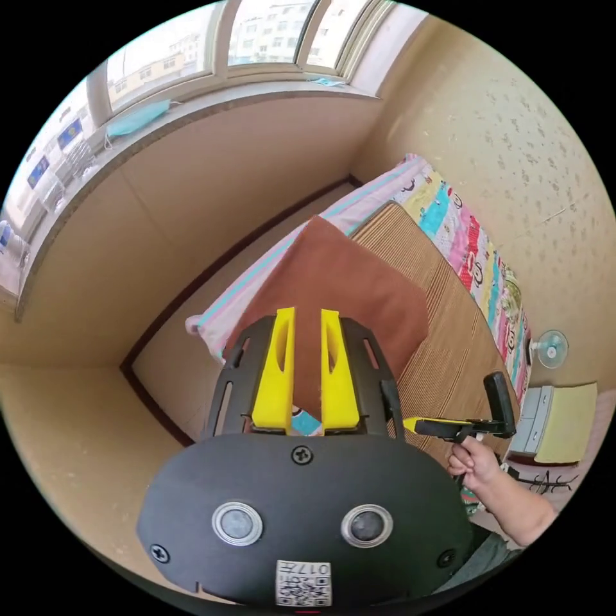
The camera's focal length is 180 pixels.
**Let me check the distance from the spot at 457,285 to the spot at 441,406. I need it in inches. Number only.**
27.0

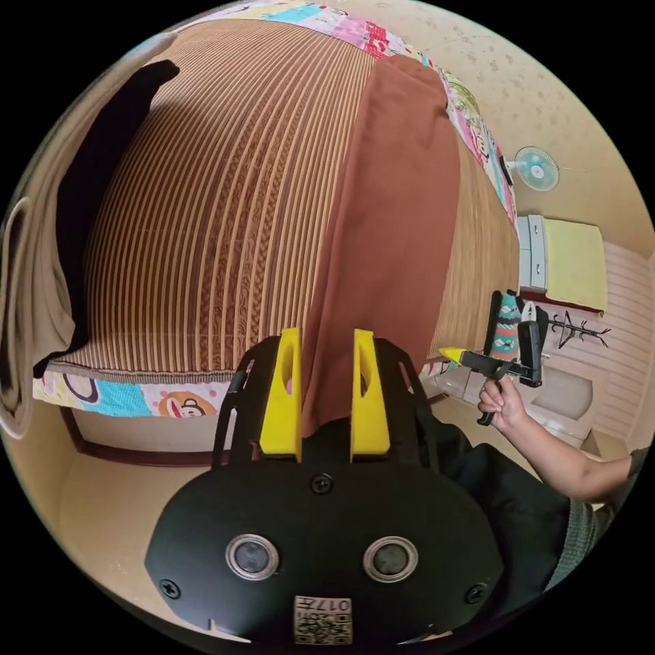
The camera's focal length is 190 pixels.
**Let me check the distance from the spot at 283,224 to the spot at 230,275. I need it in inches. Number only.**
4.9

